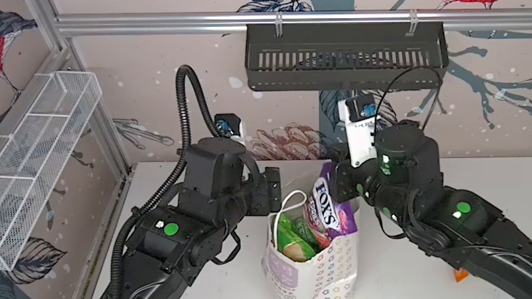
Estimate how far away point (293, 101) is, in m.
1.123
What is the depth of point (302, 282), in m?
0.798
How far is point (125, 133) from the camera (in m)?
1.189
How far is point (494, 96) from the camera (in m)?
1.125
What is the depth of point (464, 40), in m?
1.009
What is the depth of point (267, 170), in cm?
65.9
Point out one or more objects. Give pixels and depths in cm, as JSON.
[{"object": "black hanging wire basket", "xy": [277, 60], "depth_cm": 95.0}, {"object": "horizontal aluminium frame bar", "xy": [251, 22], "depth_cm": 95.2}]
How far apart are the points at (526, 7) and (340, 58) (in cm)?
40.3
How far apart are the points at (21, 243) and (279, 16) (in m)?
0.620
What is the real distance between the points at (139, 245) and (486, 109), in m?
0.955
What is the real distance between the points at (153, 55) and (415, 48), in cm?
58.2
